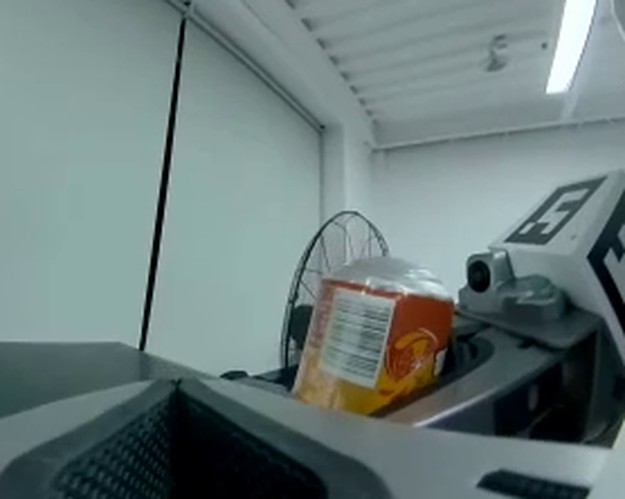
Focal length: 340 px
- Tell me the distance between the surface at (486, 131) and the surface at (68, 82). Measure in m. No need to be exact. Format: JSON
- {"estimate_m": 3.64}
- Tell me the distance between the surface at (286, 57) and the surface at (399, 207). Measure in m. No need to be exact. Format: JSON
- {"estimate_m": 2.17}
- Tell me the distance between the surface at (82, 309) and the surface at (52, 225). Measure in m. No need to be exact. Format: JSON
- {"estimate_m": 0.33}
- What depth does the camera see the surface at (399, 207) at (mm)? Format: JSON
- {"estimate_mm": 3810}
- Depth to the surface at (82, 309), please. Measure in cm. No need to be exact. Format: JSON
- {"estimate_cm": 100}
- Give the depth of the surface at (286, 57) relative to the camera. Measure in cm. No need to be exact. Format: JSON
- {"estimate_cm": 210}
